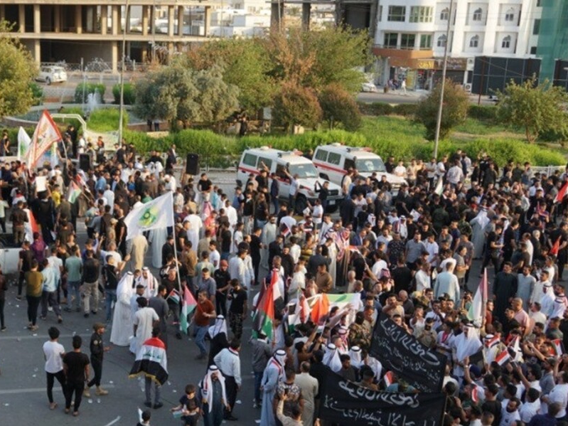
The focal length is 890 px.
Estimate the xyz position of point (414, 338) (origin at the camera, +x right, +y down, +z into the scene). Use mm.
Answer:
(1803, 1744, 12336)

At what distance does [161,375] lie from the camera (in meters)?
13.9

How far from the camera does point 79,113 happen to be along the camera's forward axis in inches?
1778

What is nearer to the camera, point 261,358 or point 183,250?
point 261,358

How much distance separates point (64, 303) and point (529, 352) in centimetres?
984

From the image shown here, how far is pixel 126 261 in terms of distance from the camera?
18784 mm

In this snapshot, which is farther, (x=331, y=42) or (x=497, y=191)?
(x=331, y=42)

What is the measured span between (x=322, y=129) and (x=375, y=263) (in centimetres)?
2569

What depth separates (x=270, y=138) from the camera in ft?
124

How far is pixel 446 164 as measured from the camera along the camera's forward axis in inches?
1132

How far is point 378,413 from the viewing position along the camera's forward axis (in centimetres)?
1140

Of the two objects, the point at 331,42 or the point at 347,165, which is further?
the point at 331,42

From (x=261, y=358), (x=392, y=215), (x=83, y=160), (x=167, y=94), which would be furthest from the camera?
(x=167, y=94)

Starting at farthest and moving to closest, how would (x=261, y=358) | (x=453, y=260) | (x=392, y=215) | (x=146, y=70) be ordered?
(x=146, y=70) > (x=392, y=215) > (x=453, y=260) > (x=261, y=358)

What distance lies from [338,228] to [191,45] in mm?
36123

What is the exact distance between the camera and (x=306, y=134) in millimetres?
37864

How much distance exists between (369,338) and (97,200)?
10070 mm

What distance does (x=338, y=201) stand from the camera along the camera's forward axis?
27021 mm

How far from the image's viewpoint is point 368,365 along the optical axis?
1340 cm

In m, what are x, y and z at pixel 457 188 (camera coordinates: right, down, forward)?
(4.96, -0.71, 25.41)

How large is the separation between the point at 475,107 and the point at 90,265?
45.7m

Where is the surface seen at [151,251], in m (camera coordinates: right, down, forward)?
(-3.35, 0.97, 22.54)

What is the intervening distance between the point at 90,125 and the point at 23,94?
314cm
